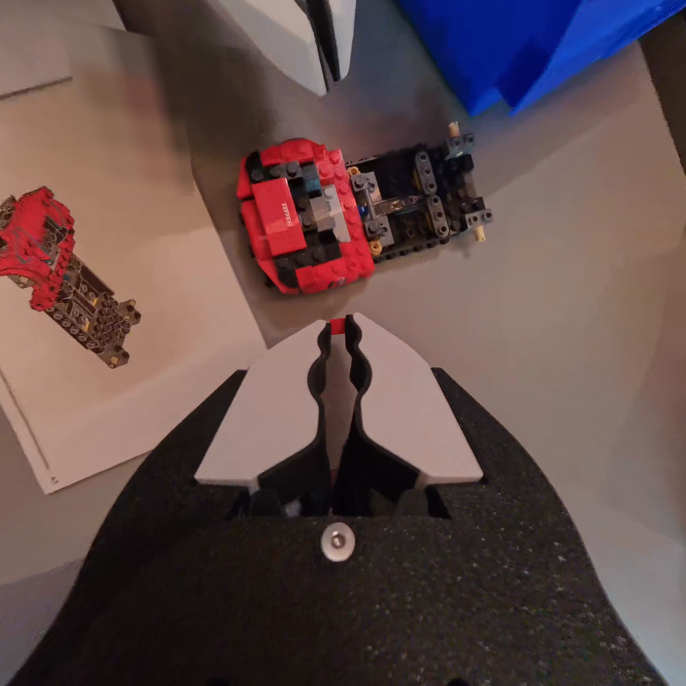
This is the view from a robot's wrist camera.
Quick sanity check: the desk near (520, 371) more than 100 millimetres out from the camera? Yes or no?
yes
How far does the camera sit from the half-built red-and-black lego car near (336, 215)?
144 millimetres
camera to point (237, 530) distance pls
51 millimetres
delta depth point (609, 461) vs point (553, 80)?
57 millimetres
What depth does the camera see point (279, 64) at?
107 millimetres
Is point (310, 177) less than 300 millimetres from the camera? Yes or no?
yes
depth from camera for point (473, 87)
148 millimetres
